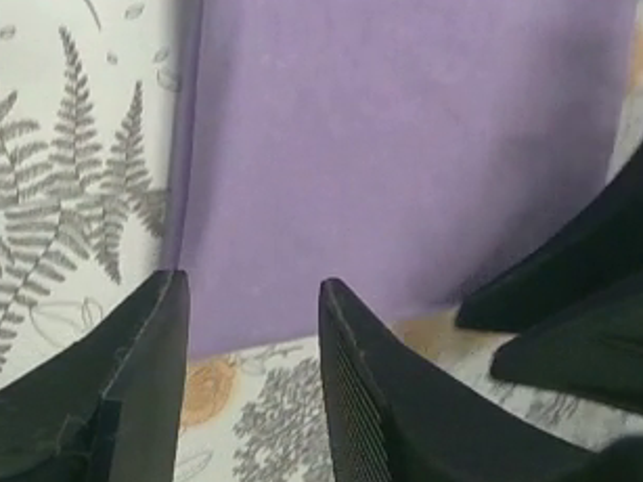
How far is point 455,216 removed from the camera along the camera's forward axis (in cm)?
33.4

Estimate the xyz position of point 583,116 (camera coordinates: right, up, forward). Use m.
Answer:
(0.114, 0.055, 0.367)

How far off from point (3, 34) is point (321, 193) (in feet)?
0.412

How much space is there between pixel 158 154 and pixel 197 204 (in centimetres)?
2.0

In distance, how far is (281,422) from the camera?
1.032 feet

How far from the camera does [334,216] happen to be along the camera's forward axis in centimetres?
29.8

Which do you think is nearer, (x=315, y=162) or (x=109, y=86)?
(x=109, y=86)

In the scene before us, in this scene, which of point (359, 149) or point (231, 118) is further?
point (359, 149)

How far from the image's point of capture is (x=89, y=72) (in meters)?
0.222

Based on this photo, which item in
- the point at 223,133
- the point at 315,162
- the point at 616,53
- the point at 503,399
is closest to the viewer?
the point at 223,133

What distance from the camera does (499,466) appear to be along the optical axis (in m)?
0.070

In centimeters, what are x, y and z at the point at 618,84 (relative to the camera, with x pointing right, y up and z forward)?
(13.4, 7.1, 37.8)

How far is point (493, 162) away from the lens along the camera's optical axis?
0.341m

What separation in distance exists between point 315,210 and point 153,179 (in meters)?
0.067

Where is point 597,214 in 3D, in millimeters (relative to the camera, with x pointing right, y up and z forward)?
(105, 10, 322)

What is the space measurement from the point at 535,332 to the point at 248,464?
114mm

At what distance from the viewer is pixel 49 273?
9.15 inches

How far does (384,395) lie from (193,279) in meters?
0.174

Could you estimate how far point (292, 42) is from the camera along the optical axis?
0.261m

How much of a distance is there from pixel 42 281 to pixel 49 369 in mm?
144

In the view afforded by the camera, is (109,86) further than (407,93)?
No

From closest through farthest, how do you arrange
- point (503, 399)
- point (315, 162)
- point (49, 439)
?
point (49, 439) < point (315, 162) < point (503, 399)

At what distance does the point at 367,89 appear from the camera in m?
0.291
